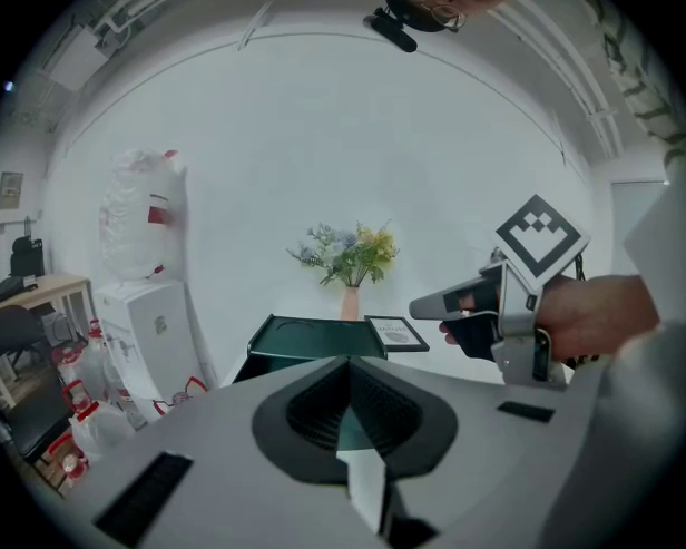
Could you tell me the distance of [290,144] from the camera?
1.657 feet

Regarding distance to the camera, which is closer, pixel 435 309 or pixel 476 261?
pixel 435 309

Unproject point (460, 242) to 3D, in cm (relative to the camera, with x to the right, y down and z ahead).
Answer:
(49.8, -13.7, 62.4)

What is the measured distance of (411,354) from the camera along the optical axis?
0.39 meters

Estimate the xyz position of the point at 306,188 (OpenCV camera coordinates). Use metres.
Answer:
(-0.126, -0.300, 0.542)

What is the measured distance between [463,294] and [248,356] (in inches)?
12.25

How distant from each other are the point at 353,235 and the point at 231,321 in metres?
0.59

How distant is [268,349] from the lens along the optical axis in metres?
0.26

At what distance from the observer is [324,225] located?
0.51 metres

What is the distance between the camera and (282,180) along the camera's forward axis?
1.735ft

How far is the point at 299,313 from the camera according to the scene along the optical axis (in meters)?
0.61

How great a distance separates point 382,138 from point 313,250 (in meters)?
0.51

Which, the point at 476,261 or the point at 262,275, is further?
the point at 476,261

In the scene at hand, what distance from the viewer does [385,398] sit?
68 mm

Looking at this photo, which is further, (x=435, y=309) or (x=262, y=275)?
(x=262, y=275)

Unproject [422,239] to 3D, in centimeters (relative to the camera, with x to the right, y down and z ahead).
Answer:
(30.7, -13.4, 60.8)

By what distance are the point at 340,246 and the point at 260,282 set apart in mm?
362

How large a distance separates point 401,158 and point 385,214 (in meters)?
0.23

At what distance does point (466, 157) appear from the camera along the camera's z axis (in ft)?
1.83

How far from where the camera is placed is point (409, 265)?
0.62m

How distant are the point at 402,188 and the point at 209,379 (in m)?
1.24
